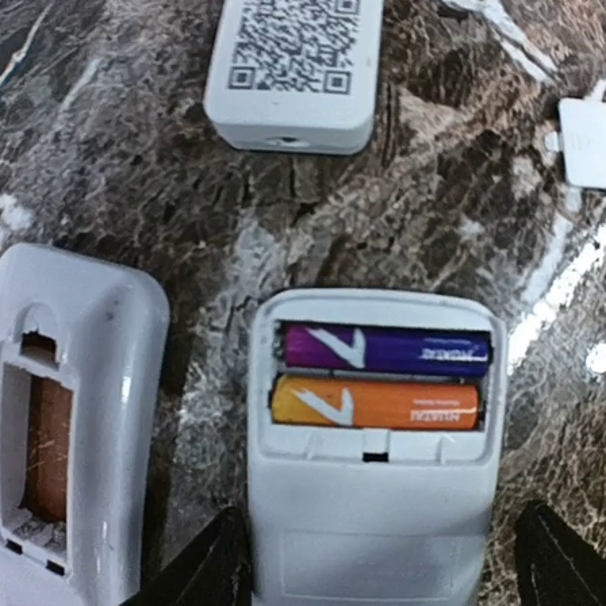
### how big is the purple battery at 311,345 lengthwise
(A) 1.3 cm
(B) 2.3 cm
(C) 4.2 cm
(C) 4.2 cm

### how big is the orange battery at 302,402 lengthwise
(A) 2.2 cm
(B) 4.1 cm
(B) 4.1 cm

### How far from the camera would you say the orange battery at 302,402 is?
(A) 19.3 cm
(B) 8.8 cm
(B) 8.8 cm

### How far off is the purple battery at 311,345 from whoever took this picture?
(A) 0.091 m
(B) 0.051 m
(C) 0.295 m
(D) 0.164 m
(A) 0.091 m

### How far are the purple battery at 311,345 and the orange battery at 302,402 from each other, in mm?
11 mm.

